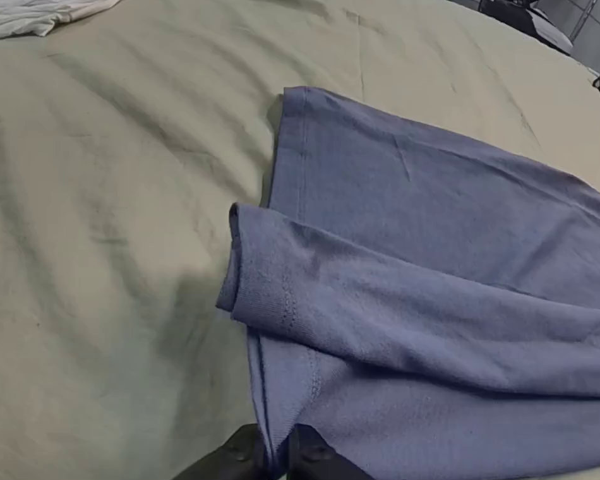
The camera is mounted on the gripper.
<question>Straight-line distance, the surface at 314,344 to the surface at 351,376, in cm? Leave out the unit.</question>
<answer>2.4</answer>
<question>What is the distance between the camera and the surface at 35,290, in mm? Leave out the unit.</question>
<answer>156</answer>
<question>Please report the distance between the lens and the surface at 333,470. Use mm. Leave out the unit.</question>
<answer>75</answer>
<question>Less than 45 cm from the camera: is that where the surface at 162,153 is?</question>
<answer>Yes</answer>
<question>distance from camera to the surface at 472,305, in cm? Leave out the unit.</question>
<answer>17.8</answer>
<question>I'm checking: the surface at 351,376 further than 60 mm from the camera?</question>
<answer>Yes</answer>
